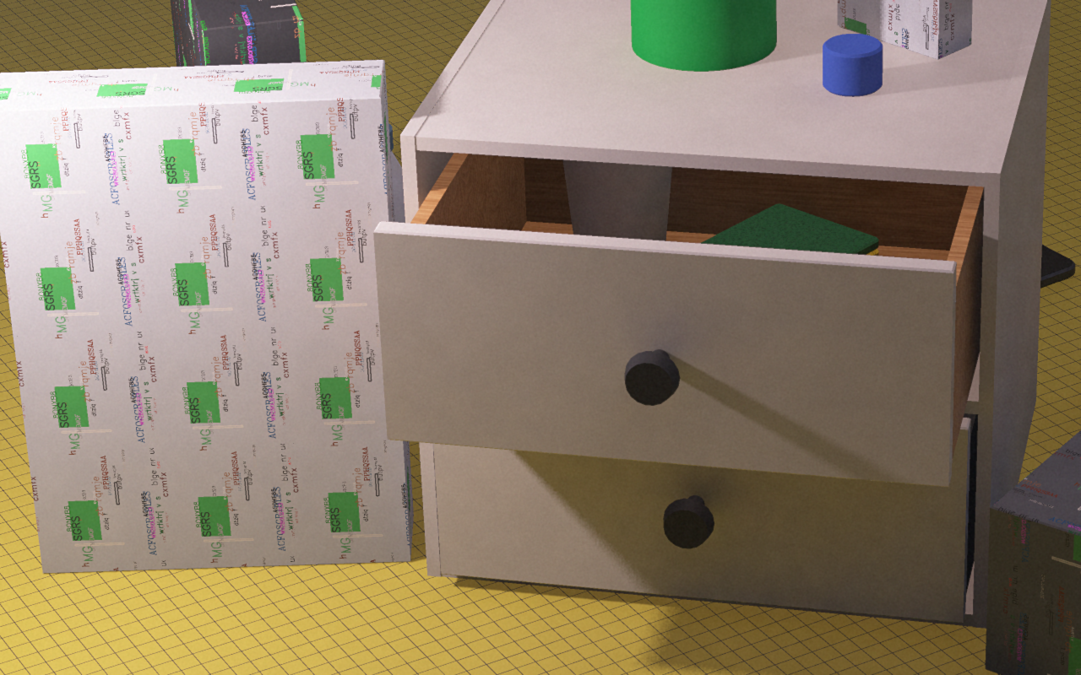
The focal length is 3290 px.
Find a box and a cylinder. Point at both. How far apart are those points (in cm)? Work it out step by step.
Box: pixel (203, 315), depth ≈ 178.6 cm
Cylinder: pixel (852, 65), depth ≈ 173.5 cm
Gap in the image plane ≈ 37.2 cm
Depth gap = 178.6 - 173.5 = 5.1 cm
Straight-line distance = sqrt(gap in the image plane^2 + depth gap^2) = sqrt(37.2^2 + 5.1^2) = 37.5 cm
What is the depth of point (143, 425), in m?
1.82
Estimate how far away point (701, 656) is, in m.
1.76
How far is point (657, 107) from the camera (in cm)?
174.2
